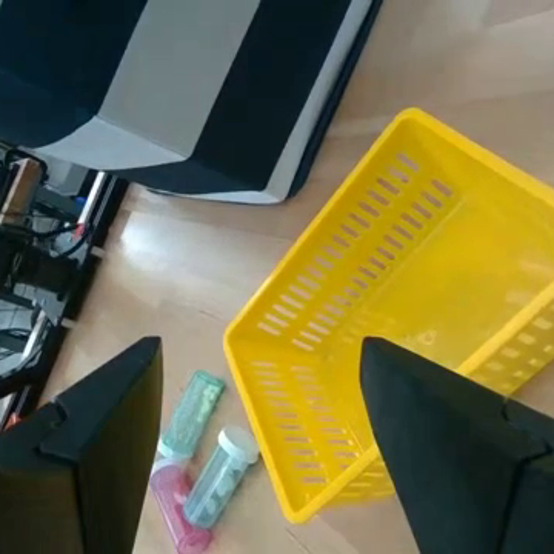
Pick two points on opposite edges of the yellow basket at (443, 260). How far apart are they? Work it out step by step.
Physical size ≈ 15.1 cm
Opposite edges: (277, 492), (532, 177)
Size in the image = √((532 − 277)² + (492 − 177)²) = 405 px
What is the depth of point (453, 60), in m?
0.29
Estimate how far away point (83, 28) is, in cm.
26.3
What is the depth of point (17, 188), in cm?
186.7
